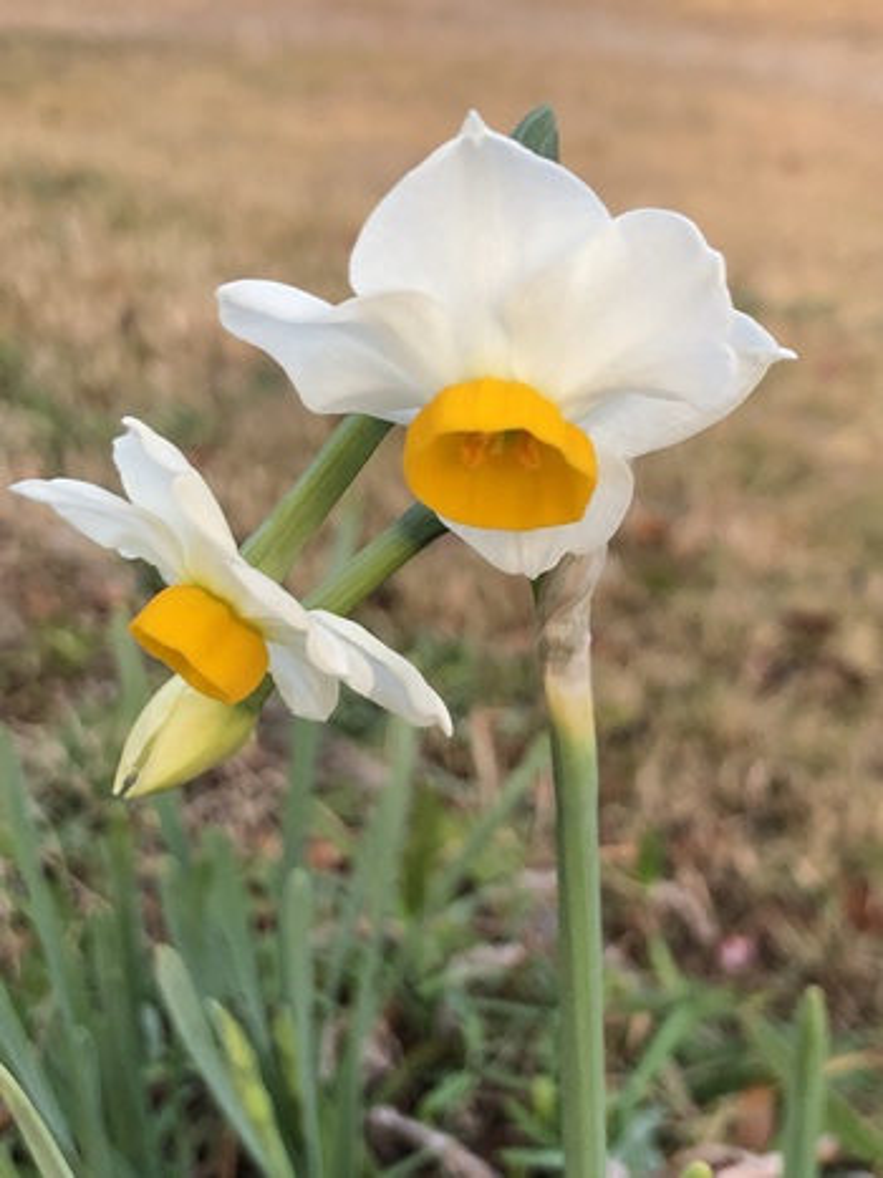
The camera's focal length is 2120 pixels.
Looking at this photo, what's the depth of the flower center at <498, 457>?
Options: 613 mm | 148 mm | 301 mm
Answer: 148 mm
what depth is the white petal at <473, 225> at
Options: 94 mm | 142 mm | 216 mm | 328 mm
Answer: 142 mm
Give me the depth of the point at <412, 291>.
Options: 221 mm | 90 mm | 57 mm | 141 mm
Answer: 141 mm
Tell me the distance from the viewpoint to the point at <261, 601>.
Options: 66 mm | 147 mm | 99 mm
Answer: 147 mm
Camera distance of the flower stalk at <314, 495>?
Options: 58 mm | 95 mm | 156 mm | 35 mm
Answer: 156 mm
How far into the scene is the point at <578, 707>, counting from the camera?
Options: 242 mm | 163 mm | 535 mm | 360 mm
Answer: 163 mm
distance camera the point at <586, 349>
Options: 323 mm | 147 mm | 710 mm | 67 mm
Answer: 147 mm
